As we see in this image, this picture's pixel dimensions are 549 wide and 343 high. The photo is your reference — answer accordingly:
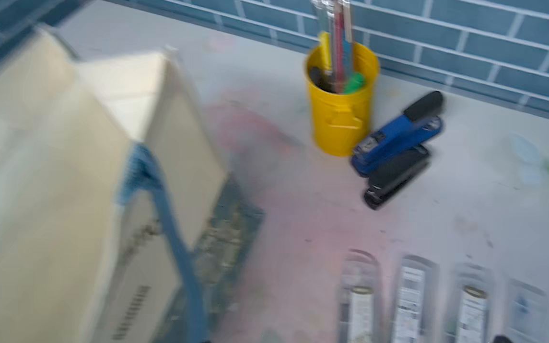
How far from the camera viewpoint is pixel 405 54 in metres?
0.507

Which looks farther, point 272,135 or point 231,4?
point 231,4

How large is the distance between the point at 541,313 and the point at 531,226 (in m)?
0.102

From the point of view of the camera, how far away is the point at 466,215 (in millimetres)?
385

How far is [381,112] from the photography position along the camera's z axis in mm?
495

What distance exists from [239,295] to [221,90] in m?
0.329

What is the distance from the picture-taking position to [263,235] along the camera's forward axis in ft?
1.385

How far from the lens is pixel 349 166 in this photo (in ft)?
1.491

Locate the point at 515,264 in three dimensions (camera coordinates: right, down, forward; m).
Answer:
(0.294, 0.107, 0.343)

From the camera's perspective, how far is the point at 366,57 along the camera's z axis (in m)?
0.404

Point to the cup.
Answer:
[341,104]

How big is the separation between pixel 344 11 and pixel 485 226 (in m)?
0.307

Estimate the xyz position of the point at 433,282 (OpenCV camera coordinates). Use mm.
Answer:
(186, 122, 350)

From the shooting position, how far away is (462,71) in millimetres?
468

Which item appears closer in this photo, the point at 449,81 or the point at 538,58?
the point at 538,58

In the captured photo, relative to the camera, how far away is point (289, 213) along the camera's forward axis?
0.432 m

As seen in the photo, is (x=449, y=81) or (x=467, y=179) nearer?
(x=467, y=179)

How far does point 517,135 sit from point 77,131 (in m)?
0.545
